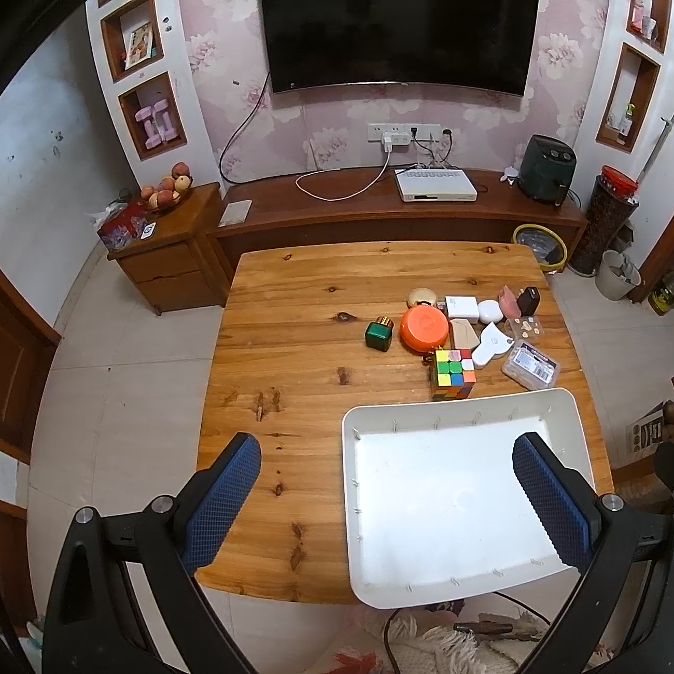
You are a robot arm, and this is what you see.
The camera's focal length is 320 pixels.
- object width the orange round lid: 74 millimeters
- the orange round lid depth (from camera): 483 millimeters
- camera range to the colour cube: 431 millimeters
